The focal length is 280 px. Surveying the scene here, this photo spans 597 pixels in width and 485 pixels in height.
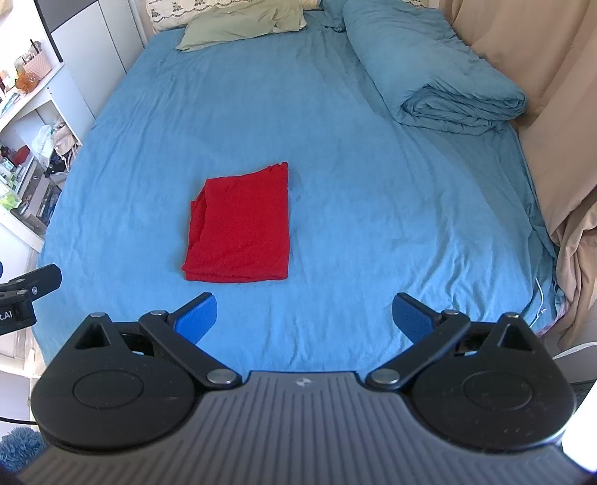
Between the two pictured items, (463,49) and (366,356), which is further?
(463,49)

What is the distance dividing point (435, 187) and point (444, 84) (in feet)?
1.11

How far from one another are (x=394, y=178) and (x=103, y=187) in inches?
34.40

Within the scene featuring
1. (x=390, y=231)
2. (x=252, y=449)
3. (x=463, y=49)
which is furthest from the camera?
(x=463, y=49)

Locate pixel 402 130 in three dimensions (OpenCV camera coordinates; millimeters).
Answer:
(303, -350, 775)

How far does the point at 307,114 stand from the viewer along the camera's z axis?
835mm

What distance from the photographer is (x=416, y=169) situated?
709 millimetres

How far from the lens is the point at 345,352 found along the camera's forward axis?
1.596 ft

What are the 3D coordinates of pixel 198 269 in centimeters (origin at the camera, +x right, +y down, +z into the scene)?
(-22.8, 5.6, 56.7)

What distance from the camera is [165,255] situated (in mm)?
595

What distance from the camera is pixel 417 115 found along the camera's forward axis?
0.76m

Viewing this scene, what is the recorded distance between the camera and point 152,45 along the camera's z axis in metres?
1.16

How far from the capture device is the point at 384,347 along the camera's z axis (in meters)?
0.48

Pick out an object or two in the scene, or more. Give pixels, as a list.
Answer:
- beige curtain [552, 112]

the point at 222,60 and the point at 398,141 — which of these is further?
the point at 222,60

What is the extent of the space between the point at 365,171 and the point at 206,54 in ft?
3.45

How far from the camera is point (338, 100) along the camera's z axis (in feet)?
2.87

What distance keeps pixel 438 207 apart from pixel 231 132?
2.099 ft
